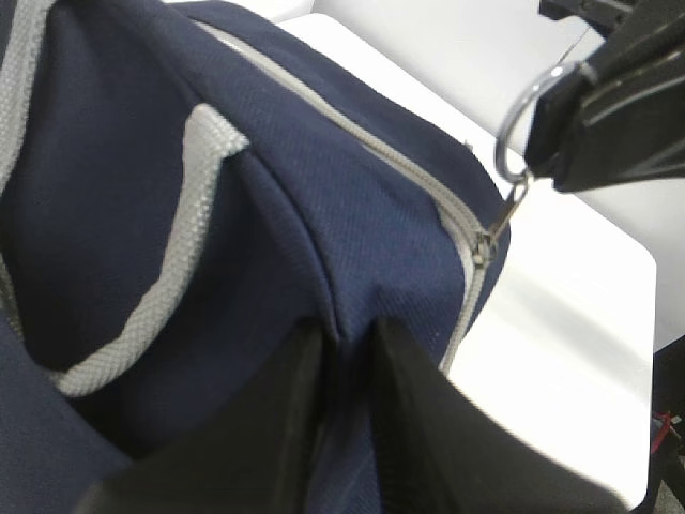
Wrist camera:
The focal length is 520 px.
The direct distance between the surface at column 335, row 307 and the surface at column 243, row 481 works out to five centimetres.
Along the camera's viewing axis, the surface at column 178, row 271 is thirteen centimetres out.
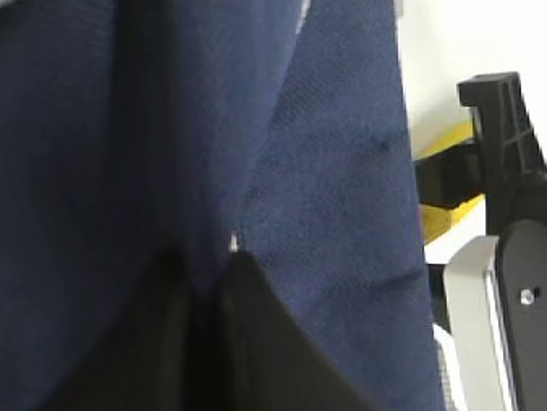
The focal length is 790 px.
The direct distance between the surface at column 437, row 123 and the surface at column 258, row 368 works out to forty-one centimetres.
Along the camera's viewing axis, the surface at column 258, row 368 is nine centimetres out.
